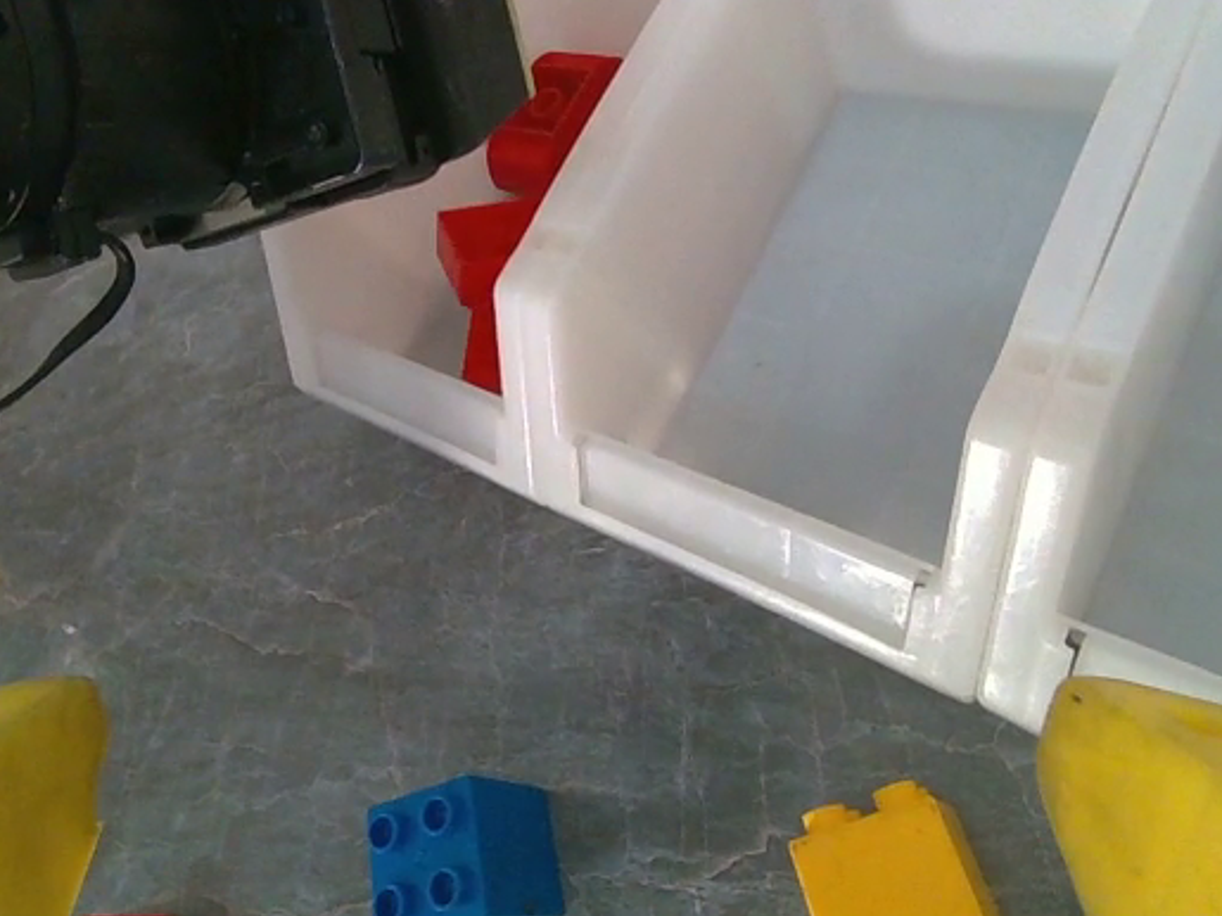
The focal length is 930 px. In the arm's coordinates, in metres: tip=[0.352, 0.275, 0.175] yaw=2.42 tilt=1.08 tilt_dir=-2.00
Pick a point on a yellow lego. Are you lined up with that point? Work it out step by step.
Yellow lego: pixel (890, 881)
Where the gripper would land if it went straight down: (869, 835)
Error right in the image: about 0.003 m
Error up in the image: about -0.008 m
Image right, in the arm's axes = (cos(yaw), sin(yaw)) = (cos(2.42), sin(2.42)) = (-0.751, 0.661)
Image up, in the arm's axes = (-sin(yaw), cos(yaw)) = (-0.661, -0.751)
Move = error right * image right + error up * image up = 0.003 * (-0.751, 0.661) + (-0.008) * (-0.661, -0.751) = (0.003, 0.008) m
New position = tip + move = (0.352, 0.275) + (0.003, 0.008) = (0.355, 0.283) m
Length of the move = sqrt(0.003^2 + 0.008^2) = 0.009 m
Lined up (within 0.02 m)? 0.009 < 0.02, so yes
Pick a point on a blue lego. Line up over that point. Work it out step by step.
Blue lego: pixel (459, 850)
Where the gripper would land if it went straight down: (869, 835)
Error right in the image: about -0.094 m
Error up in the image: about 0.000 m
Image right, in the arm's axes = (cos(yaw), sin(yaw)) = (cos(2.42), sin(2.42)) = (-0.751, 0.661)
Image up, in the arm's axes = (-sin(yaw), cos(yaw)) = (-0.661, -0.751)
Move = error right * image right + error up * image up = -0.094 * (-0.751, 0.661) + 0.000 * (-0.661, -0.751) = (0.071, -0.062) m
New position = tip + move = (0.352, 0.275) + (0.071, -0.062) = (0.423, 0.213) m
Length of the move = sqrt(0.071^2 + (-0.062)^2) = 0.094 m
Lined up before moving (within 0.02 m)? 0.094 >= 0.02, so no
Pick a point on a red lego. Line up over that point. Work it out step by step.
Red lego: pixel (532, 143)
Where the gripper would land if it went straight down: (869, 835)
Error right in the image: about -0.085 m
Error up in the image: about 0.234 m
Image right, in the arm's axes = (cos(yaw), sin(yaw)) = (cos(2.42), sin(2.42)) = (-0.751, 0.661)
Image up, in the arm's axes = (-sin(yaw), cos(yaw)) = (-0.661, -0.751)
Move = error right * image right + error up * image up = -0.085 * (-0.751, 0.661) + 0.234 * (-0.661, -0.751) = (-0.091, -0.232) m
New position = tip + move = (0.352, 0.275) + (-0.091, -0.232) = (0.261, 0.043) m
Length of the move = sqrt((-0.091)^2 + (-0.232)^2) = 0.249 m
Lined up before moving (within 0.02 m)? 0.249 >= 0.02, so no
